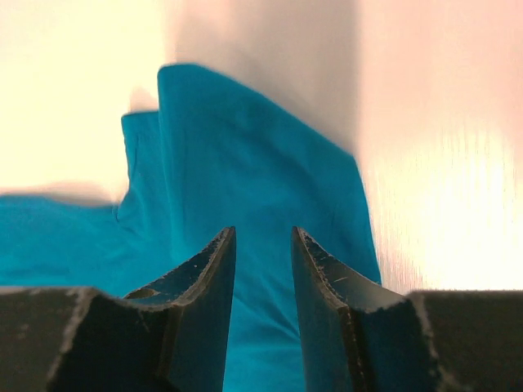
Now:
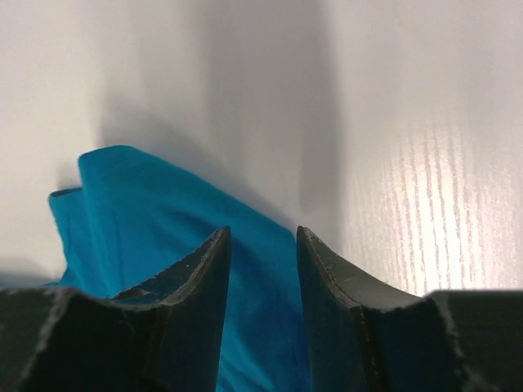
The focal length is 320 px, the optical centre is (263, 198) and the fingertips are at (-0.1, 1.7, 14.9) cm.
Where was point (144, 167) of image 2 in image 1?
[214, 86]
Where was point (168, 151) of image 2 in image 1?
[238, 73]
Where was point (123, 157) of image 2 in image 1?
[195, 76]
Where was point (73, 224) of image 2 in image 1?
[141, 145]
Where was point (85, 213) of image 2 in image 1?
[154, 131]
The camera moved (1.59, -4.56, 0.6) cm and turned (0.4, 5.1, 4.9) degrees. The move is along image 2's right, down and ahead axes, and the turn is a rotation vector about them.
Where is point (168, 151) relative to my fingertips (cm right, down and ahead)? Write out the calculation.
Match in image 1: (238, 73)
Lens distortion: small
Corrected for the turn = (238, 73) rotated by (-0.4, -5.1, -4.9) degrees = (199, 78)
Shift in y = 78 - 151 = -73 px
Pixels from centre = 78 - 198 = -120 px
Depth = (focal length * move down - pixels from centre * move ahead) / shift = (320 * (-4.56) - (-120) * 0.6) / (-73) = (-1459.2 - (-72)) / (-73) = -1387.2 / (-73) = 19.0 cm
Right of the camera = (x - centre x) * depth / focal length = (168 - 263) * 19.0 / 320 = -5.6 cm
Down from the camera = (y - centre y) * depth / focal length = (151 - 198) * 19.0 / 320 = -2.8 cm
Offset = (right, down, depth) - fingertips = (-5.6, -2.8, 19.0) - (-0.1, 1.7, 14.9) = (-5.5, -4.5, 4.1) cm
Would closing now pinch that exact spot? no
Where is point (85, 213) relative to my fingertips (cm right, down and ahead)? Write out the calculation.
Match in image 1: (154, 131)
Lens distortion: small
Corrected for the turn = (154, 131) rotated by (-0.4, -5.1, -4.9) degrees = (116, 142)
Shift in y = 142 - 213 = -71 px
Pixels from centre = 142 - 198 = -56 px
Depth = (focal length * move down - pixels from centre * move ahead) / shift = (320 * (-4.56) - (-56) * 0.6) / (-71) = (-1459.2 - (-33.6)) / (-71) = -1425.6 / (-71) = 20.1 cm
Right of the camera = (x - centre x) * depth / focal length = (85 - 263) * 20.1 / 320 = -11.2 cm
Down from the camera = (y - centre y) * depth / focal length = (213 - 198) * 20.1 / 320 = 0.9 cm
Offset = (right, down, depth) - fingertips = (-11.2, 0.9, 20.1) - (-0.1, 1.7, 14.9) = (-11.1, -0.8, 5.2) cm
Would closing now pinch that exact spot? no
